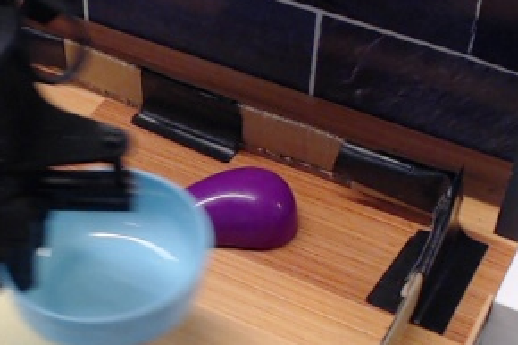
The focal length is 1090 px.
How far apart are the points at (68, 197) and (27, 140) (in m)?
0.025
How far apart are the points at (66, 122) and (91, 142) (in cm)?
1.3
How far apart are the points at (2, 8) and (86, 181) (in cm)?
7.5
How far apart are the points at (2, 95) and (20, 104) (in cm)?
2.2
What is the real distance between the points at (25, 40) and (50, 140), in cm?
3.6
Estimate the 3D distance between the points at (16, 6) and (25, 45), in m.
0.016
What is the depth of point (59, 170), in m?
0.368
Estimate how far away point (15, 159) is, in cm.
34.8
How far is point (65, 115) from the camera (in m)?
0.359
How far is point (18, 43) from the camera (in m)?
0.351
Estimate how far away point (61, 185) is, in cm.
36.4
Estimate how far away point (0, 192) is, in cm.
36.7
